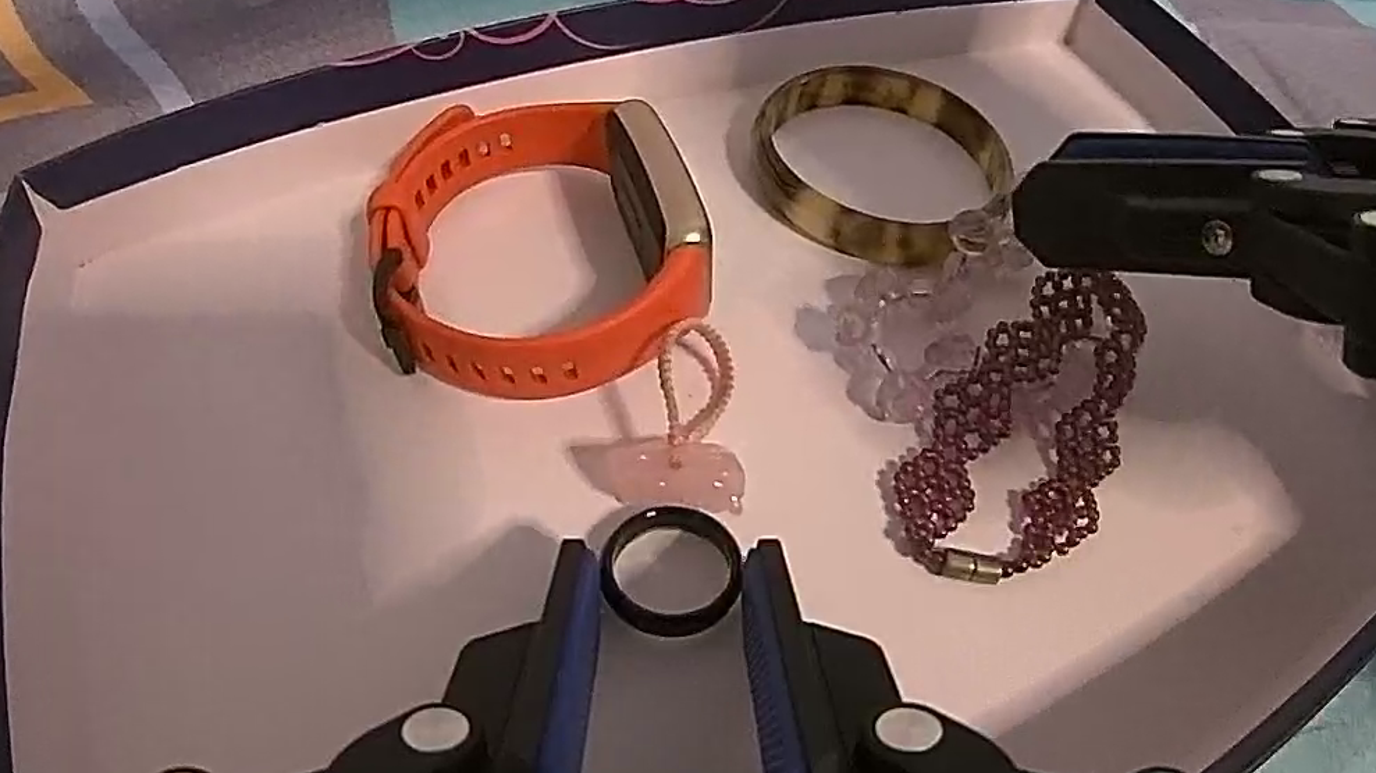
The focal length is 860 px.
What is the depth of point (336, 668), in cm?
11.9
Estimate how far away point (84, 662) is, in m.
0.114
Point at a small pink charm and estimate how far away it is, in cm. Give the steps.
Pixel: (653, 469)
Opposite edges: (580, 467), (744, 479)
Span in pixels = sqrt((744 - 580)^2 + (479 - 467)^2) = 164 px
Actual span: about 2.8 cm
Distance = focal length * actual span / span in pixels = 860 * 2.8 / 164 = 14.7 cm
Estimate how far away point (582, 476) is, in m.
0.141
